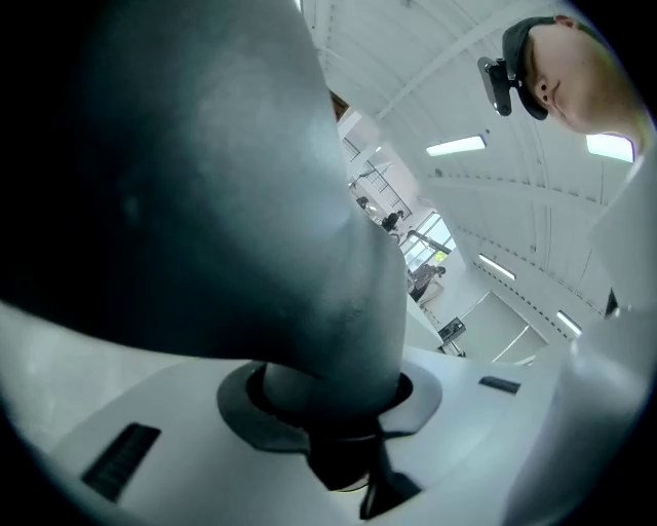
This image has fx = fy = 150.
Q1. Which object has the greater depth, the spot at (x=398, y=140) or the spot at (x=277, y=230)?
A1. the spot at (x=398, y=140)

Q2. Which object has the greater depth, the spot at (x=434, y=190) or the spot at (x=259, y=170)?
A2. the spot at (x=434, y=190)

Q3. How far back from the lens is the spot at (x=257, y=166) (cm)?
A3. 7.3cm

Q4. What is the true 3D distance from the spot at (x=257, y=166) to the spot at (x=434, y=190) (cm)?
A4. 494.5cm

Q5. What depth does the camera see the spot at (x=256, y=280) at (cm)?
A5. 7.5cm

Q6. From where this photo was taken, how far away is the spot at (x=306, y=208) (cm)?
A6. 8.4cm

